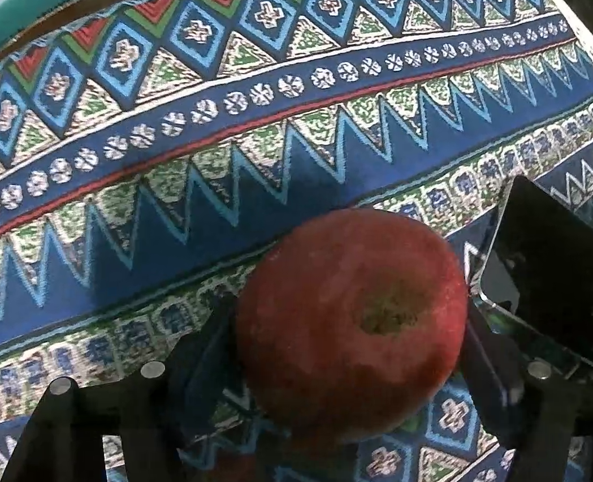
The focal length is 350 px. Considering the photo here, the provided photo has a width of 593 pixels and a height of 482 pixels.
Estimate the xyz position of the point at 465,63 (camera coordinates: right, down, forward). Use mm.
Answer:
(98, -105, 168)

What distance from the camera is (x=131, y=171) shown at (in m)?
0.132

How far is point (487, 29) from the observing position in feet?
0.565

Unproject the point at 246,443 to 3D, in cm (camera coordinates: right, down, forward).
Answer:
(-2.2, 7.8, 11.7)

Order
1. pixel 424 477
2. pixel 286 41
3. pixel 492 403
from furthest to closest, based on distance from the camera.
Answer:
pixel 286 41 > pixel 424 477 > pixel 492 403

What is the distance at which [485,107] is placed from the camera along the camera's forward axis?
162 mm

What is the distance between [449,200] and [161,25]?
0.161 m

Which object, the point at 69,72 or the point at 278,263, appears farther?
the point at 69,72

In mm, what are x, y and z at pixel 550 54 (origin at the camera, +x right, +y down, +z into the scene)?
(181, -133, 173)

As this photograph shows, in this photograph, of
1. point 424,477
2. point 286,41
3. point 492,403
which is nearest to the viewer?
point 492,403

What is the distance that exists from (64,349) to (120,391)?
0.211 feet

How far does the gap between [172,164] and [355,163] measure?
0.079 m

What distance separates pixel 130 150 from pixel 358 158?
10.0 cm

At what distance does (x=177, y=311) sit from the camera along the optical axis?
126 mm

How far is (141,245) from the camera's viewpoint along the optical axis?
12.9cm

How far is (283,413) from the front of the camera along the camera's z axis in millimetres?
81

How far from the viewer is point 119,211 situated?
0.129m

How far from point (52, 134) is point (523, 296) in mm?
226

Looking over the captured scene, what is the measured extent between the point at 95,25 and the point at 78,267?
11.4 centimetres

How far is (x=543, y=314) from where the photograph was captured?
12.9cm

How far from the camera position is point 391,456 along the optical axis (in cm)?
11.9

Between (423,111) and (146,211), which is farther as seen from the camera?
(423,111)

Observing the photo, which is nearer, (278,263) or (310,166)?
(278,263)
